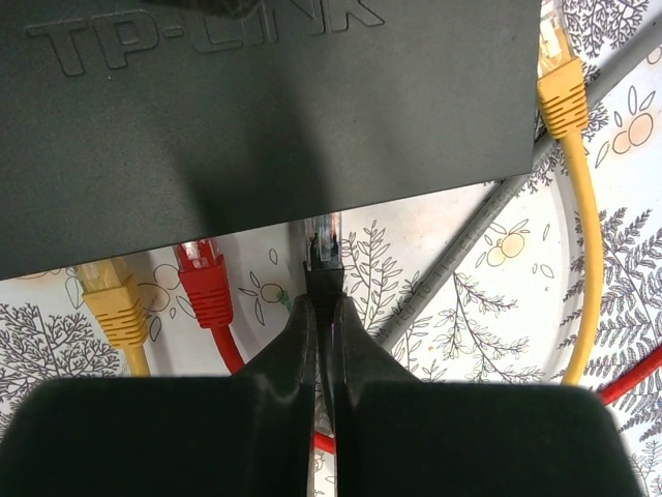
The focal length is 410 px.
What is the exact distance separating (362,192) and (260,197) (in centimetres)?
2.8

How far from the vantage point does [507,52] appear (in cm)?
10.2

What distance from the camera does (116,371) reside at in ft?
0.496

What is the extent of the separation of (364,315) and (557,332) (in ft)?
0.297

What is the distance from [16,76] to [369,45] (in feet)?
0.261

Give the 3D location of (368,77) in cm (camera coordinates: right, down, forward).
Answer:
(0.9, -4.3, 10.0)

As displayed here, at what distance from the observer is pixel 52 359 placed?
145 millimetres

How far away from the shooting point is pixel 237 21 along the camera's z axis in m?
0.091

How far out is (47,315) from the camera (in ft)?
0.453

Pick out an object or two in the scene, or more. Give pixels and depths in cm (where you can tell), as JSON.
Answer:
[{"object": "box", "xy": [260, 115], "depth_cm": 9.9}, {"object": "red plug", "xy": [205, 283], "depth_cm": 12.6}, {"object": "grey cable", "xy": [455, 253]}, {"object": "clear-tipped plug", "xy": [326, 243]}, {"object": "yellow plug", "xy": [117, 304], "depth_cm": 12.1}]

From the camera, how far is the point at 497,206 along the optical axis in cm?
14.5

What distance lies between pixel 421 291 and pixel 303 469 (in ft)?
0.327

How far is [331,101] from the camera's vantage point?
100mm

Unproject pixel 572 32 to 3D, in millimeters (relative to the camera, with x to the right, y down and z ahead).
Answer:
(77, -70, 128)

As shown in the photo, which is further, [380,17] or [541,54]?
[541,54]

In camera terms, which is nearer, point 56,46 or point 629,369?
point 56,46

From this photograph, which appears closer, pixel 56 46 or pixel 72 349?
pixel 56 46

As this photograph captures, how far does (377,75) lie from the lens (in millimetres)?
100
